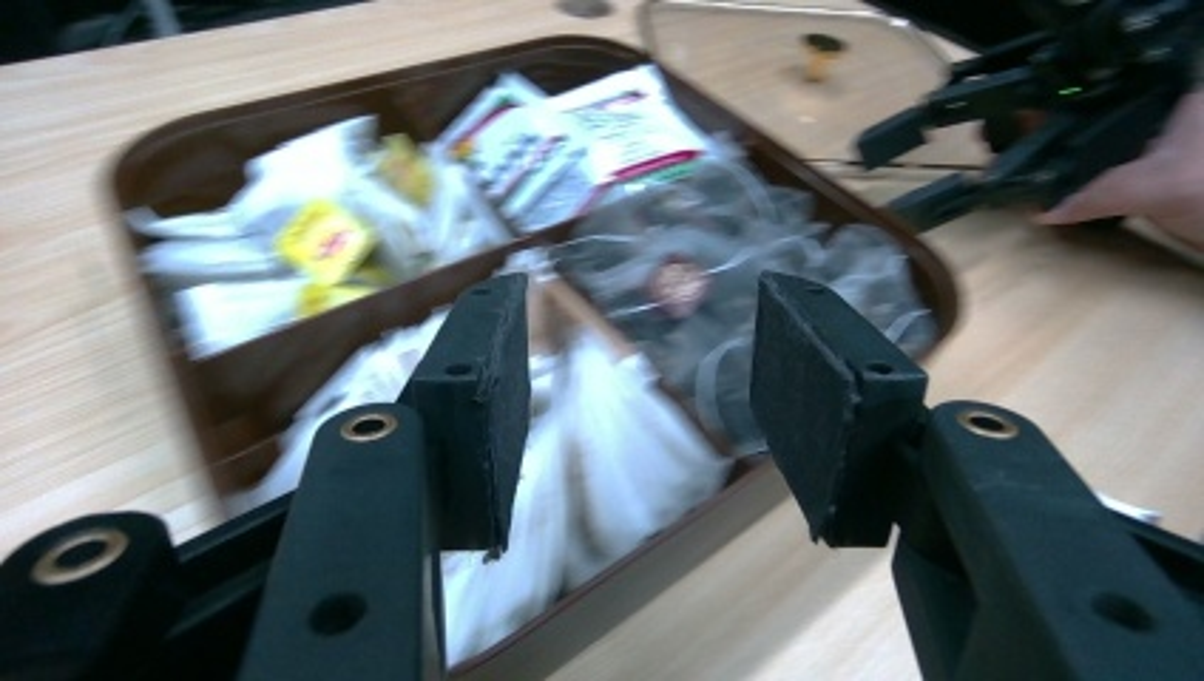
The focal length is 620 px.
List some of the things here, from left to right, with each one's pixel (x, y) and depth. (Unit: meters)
1. white printed packet: [180, 262], 0.214 m
2. white printed packet: [214, 316], 0.206 m
3. white printed packet: [220, 222], 0.241 m
4. brown divided tray: [239, 398], 0.201 m
5. yellow packet: [316, 299], 0.223 m
6. yellow packet: [322, 239], 0.238 m
7. white printed packet: [322, 163], 0.256 m
8. yellow packet: [401, 163], 0.271 m
9. white printed packet: [401, 248], 0.235 m
10. white printed packet: [455, 225], 0.252 m
11. white plastic bag: [484, 600], 0.156 m
12. white printed packet: [515, 148], 0.289 m
13. white printed packet: [634, 129], 0.301 m
14. white plastic bag: [637, 463], 0.176 m
15. clear plastic bag: [680, 265], 0.224 m

